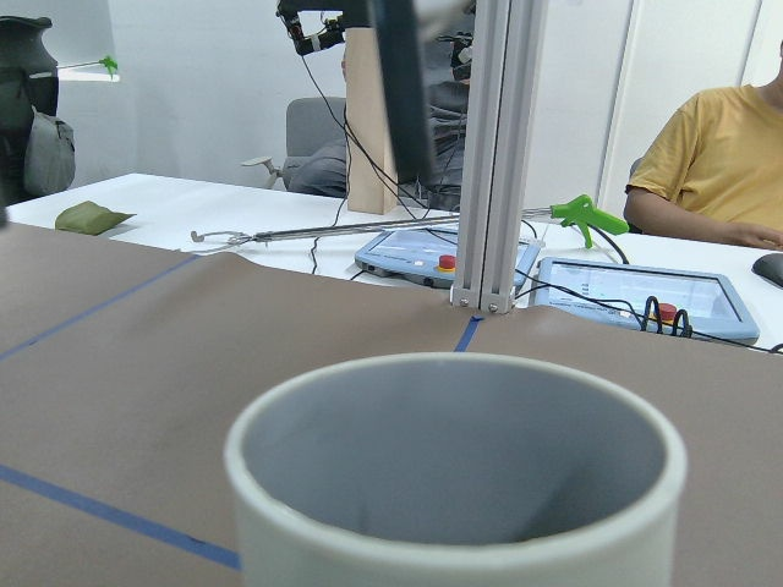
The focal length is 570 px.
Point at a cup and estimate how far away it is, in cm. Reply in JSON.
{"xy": [433, 470], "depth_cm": 13.6}
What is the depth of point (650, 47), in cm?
212.0
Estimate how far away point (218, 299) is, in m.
0.651
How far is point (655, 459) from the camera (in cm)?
12.4
